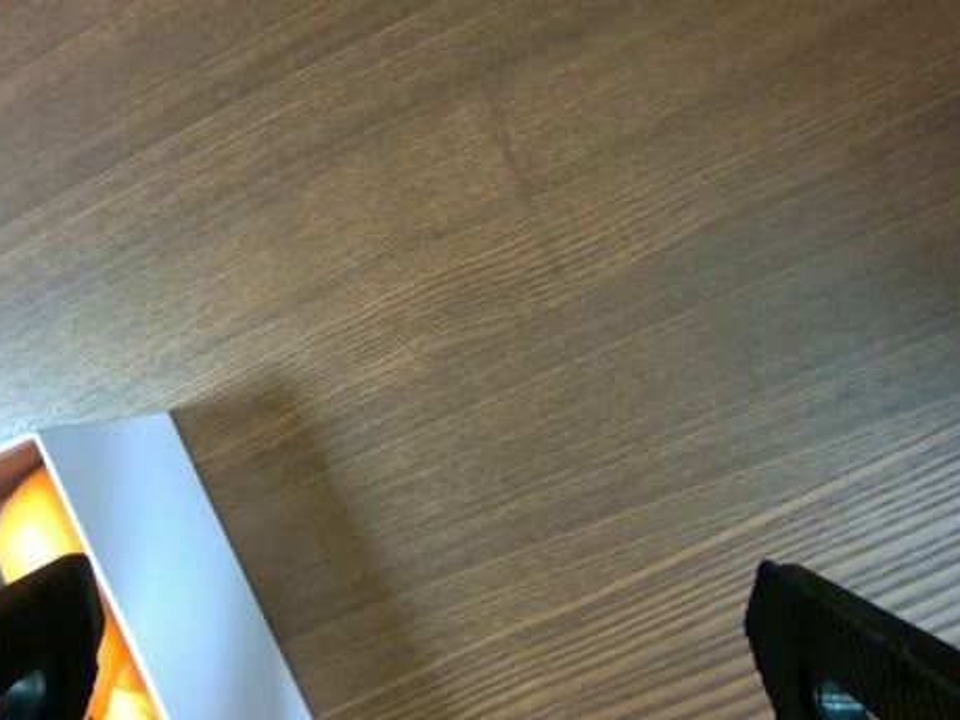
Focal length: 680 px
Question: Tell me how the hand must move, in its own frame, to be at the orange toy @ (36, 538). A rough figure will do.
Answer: left 0.15m, then down 0.10m, then forward 0.13m

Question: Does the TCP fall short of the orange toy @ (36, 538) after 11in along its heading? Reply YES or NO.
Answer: NO

